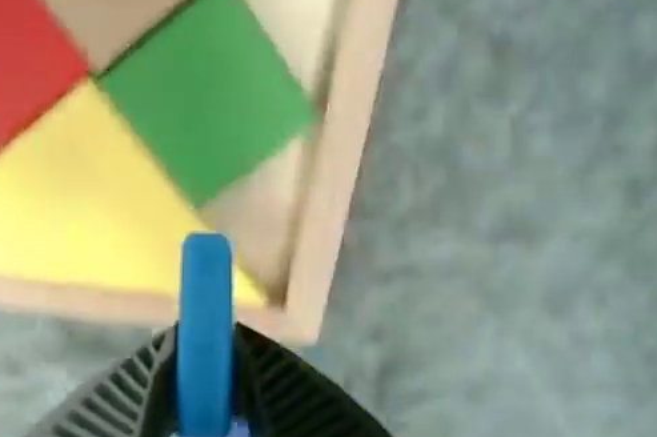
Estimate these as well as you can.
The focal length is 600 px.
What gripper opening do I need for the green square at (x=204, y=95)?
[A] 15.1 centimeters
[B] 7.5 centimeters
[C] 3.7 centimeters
[C] 3.7 centimeters
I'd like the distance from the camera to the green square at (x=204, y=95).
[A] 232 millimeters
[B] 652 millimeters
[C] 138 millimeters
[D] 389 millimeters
[C] 138 millimeters
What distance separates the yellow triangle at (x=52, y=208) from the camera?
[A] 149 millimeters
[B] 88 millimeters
[A] 149 millimeters
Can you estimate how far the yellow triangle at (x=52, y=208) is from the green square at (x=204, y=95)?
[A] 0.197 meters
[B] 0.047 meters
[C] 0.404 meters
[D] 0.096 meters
[B] 0.047 meters
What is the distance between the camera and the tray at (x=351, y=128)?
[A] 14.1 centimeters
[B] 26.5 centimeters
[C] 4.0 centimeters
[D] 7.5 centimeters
[A] 14.1 centimeters
